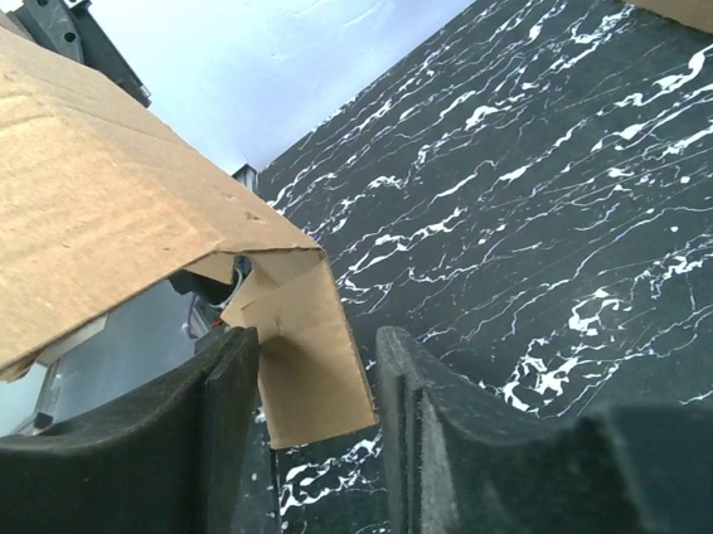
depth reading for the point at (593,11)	23.3 inches
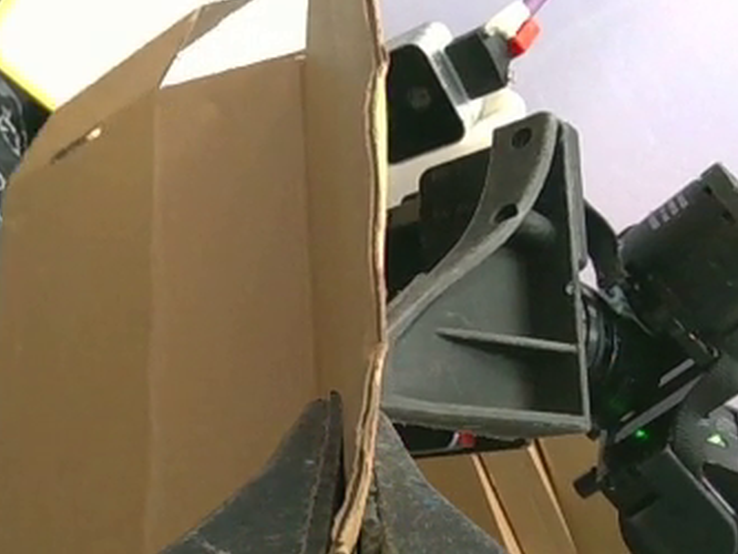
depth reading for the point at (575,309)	9.8 inches
